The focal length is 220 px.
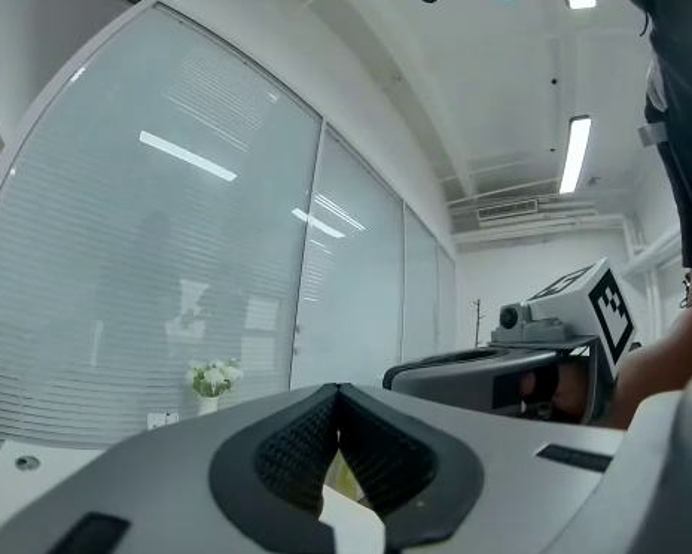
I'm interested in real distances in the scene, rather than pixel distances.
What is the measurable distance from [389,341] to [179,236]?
1369 mm

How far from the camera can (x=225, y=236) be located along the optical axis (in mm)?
715

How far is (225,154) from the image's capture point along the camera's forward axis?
71.8 centimetres

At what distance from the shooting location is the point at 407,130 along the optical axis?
230.8cm

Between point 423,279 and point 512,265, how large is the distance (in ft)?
7.089

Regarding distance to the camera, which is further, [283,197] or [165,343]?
[283,197]

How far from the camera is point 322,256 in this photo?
1.074m

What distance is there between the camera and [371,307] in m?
1.381

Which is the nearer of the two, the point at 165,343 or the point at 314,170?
the point at 165,343

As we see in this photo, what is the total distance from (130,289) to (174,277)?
0.444 feet

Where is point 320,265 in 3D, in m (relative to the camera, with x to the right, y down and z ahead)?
(-0.120, -0.053, 1.064)

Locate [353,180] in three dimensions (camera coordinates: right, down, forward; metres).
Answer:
(0.050, -0.610, 1.361)

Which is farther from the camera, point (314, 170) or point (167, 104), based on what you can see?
point (314, 170)

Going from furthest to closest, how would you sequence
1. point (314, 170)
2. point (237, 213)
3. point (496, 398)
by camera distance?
point (314, 170), point (237, 213), point (496, 398)

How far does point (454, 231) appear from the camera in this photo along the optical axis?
3.552 metres

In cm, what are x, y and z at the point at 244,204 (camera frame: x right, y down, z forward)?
(-38.0, -27.3, 77.9)

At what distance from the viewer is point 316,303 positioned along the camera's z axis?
101.7cm

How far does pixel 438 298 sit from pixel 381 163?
164.1cm

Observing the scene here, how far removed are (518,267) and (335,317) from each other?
3475 millimetres

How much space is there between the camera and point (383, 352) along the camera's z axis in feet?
4.770

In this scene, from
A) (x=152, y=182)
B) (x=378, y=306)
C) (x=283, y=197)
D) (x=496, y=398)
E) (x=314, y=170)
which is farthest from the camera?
(x=378, y=306)

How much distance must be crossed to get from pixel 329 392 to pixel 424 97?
8.550 ft

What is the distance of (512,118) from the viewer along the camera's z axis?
1873 mm
